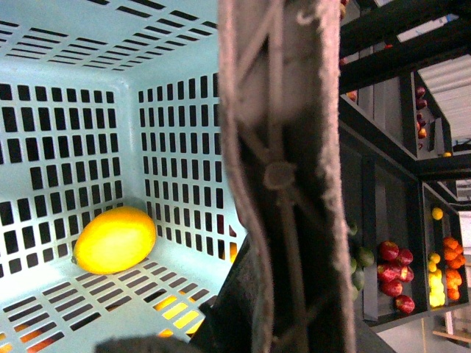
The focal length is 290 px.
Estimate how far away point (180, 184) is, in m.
0.31
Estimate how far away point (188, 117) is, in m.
0.28
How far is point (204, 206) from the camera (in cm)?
29.7
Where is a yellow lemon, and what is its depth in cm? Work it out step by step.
Pixel: (114, 238)
Edges: (101, 214), (128, 269)
Apparent span = sqrt((128 - 101)^2 + (269 - 214)^2) = 61 px
Physical span ≈ 6.2 cm
Depth = focal length * physical span / apparent span = 290 * 6.2 / 61 = 29.5 cm
